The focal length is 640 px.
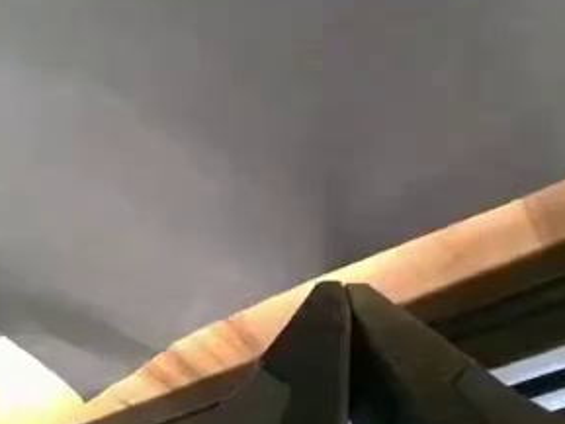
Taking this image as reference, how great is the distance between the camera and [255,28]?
0.282ft

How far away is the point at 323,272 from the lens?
0.372 ft

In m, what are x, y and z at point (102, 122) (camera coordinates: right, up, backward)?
(-0.027, 0.014, -0.096)

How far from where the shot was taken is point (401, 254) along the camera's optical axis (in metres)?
0.111

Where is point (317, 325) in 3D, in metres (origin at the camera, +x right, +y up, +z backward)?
(0.005, -0.015, -0.086)

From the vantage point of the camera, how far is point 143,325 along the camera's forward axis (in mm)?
124

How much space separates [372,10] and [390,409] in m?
0.051

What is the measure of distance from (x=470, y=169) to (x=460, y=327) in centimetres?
3.4

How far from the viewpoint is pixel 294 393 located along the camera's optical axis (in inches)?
2.63

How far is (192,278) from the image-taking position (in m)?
0.116

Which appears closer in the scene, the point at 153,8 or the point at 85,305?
the point at 153,8

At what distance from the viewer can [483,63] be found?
88 mm

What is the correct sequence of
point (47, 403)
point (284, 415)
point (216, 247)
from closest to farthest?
point (284, 415)
point (216, 247)
point (47, 403)

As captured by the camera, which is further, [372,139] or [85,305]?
[85,305]

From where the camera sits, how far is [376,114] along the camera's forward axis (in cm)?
9.4

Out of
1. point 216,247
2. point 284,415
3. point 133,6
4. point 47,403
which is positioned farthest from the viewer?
point 47,403

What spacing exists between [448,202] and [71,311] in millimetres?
73

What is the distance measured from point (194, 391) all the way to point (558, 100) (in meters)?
0.091

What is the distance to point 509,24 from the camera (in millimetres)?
84

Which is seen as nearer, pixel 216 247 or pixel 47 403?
pixel 216 247

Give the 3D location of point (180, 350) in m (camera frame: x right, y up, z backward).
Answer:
(-0.020, -0.028, -0.129)
